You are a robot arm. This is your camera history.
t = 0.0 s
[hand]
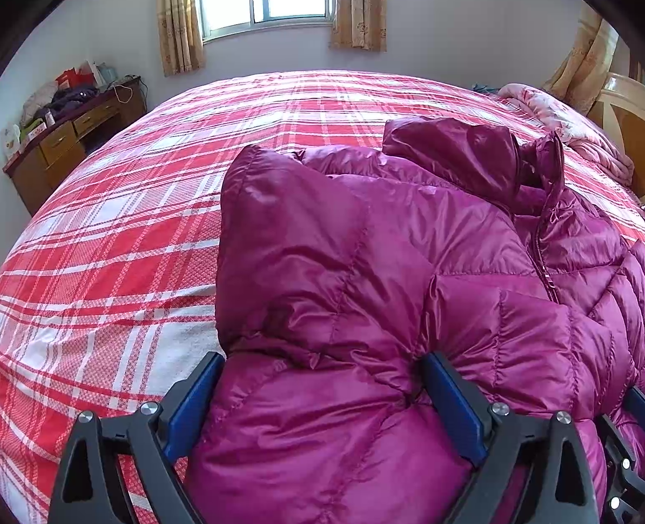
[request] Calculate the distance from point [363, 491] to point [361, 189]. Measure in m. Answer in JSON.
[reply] {"value_m": 0.138}
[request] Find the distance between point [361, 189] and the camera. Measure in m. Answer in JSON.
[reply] {"value_m": 0.136}
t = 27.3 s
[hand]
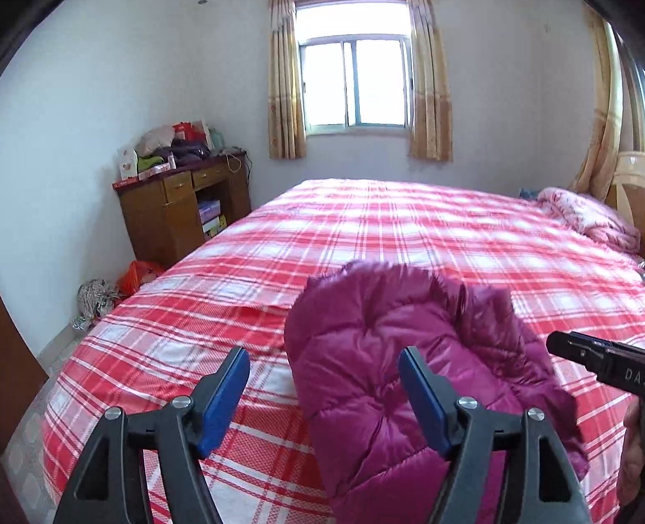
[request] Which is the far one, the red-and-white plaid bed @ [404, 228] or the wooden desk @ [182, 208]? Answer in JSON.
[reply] {"value": "wooden desk"}
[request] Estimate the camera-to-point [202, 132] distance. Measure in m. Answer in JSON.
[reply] {"value_m": 1.972}
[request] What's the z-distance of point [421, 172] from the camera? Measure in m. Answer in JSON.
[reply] {"value_m": 2.043}
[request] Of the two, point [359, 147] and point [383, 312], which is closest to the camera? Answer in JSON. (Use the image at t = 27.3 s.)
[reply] {"value": "point [383, 312]"}
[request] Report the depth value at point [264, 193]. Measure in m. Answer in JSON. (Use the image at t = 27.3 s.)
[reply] {"value_m": 2.456}
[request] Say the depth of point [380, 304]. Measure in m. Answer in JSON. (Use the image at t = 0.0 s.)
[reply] {"value_m": 0.092}
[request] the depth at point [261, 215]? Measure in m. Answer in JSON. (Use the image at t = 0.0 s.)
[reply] {"value_m": 0.091}
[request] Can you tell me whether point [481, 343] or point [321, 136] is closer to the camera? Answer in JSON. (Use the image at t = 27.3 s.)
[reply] {"value": "point [481, 343]"}
